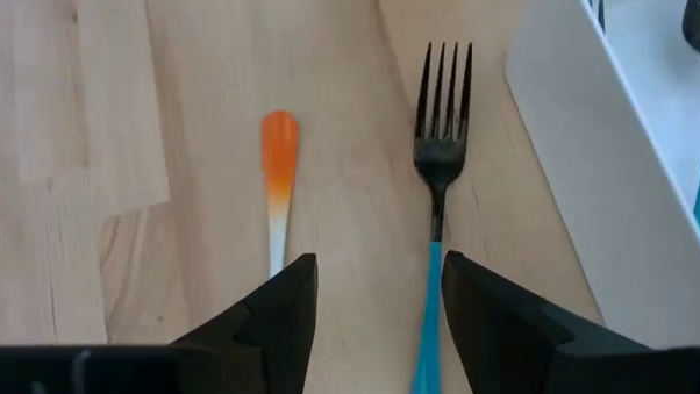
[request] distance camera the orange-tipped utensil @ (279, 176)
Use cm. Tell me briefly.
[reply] The orange-tipped utensil @ (279, 176) is at a depth of 19.7 cm.
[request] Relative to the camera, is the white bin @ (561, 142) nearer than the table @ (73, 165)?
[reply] Yes.
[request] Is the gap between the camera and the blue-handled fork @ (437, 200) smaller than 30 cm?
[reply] Yes.
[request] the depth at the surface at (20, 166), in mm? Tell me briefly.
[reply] Looking through the camera, the surface at (20, 166) is about 222 mm away.
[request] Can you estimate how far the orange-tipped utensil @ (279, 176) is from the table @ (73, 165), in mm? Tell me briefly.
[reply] The 3D distance between the table @ (73, 165) and the orange-tipped utensil @ (279, 176) comes to 126 mm.
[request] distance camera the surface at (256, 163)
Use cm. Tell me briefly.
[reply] In camera coordinates, the surface at (256, 163) has a depth of 20.4 cm.
